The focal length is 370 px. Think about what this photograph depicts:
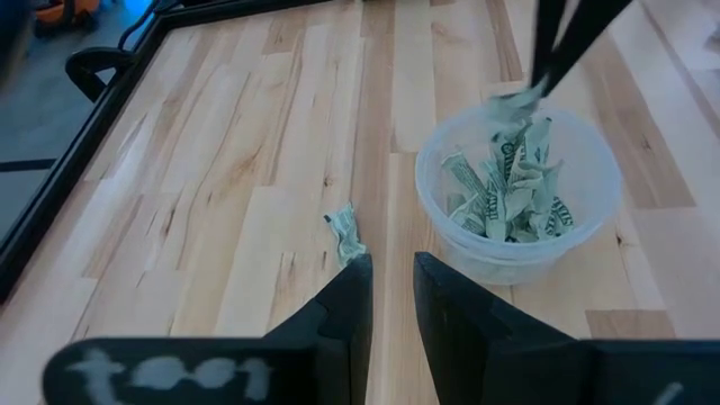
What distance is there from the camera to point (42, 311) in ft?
1.052

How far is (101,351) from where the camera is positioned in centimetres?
3.5

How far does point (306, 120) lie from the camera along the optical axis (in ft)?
1.271

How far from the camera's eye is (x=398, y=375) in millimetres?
235

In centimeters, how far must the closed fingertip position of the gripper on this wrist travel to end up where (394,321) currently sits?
15.8

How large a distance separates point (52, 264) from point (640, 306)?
1.608 feet

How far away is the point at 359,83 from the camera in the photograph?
15.92 inches

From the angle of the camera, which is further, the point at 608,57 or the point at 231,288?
the point at 608,57

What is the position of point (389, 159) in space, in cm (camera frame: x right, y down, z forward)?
(2.5, -4.4, 33.6)

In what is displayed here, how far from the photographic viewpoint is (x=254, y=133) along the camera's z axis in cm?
39.4

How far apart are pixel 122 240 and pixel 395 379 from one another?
288mm

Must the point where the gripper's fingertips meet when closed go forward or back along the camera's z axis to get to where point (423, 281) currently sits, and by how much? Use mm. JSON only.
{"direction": "back", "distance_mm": 20}

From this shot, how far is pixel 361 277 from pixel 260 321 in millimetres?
215

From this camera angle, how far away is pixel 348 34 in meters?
0.463

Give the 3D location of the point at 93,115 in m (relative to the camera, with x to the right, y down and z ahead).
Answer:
(-0.338, -0.115, 0.453)

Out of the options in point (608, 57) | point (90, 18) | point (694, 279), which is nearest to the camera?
point (694, 279)

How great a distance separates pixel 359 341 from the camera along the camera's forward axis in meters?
0.063

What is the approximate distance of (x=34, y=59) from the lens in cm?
254.0

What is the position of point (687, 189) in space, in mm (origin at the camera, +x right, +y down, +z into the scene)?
(237, -13, 263)

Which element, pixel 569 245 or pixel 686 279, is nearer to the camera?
pixel 569 245

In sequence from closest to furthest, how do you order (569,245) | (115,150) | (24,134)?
1. (569,245)
2. (115,150)
3. (24,134)

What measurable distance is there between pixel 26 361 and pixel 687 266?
499 mm

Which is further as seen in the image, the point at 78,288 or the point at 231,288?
the point at 78,288

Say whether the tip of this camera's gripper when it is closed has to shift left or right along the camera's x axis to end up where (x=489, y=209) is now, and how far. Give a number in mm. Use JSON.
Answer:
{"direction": "right", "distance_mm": 67}

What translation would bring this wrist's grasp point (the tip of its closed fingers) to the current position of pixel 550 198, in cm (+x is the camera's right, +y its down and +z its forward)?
(10.0, -2.4, 10.2)

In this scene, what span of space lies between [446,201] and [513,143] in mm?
54

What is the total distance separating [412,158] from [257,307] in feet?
0.600
